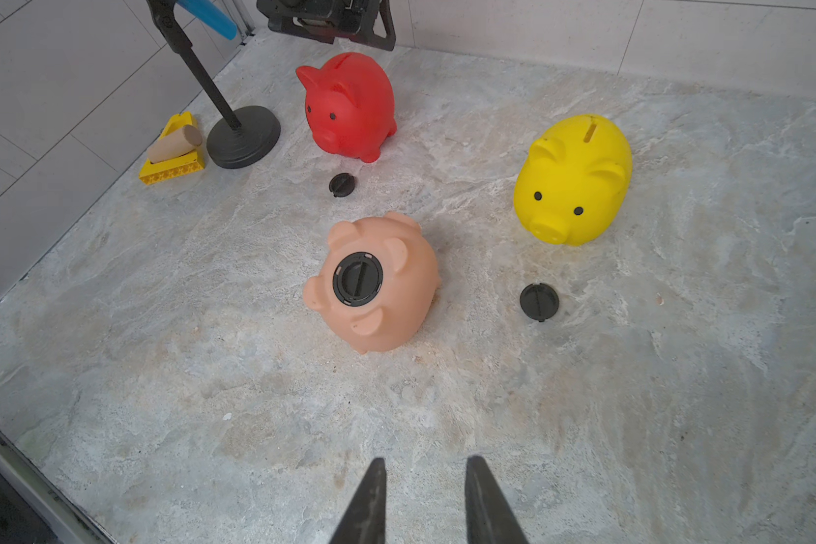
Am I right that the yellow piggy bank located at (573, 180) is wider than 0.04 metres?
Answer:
yes
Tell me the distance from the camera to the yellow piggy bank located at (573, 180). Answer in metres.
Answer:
Close to 0.283 metres.
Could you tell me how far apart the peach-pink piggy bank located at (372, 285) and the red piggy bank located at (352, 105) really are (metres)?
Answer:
Just about 0.232 metres.
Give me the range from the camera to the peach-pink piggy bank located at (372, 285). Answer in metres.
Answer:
It's about 0.270 metres away.
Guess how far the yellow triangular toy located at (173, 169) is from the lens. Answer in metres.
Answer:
Its depth is about 0.510 metres.
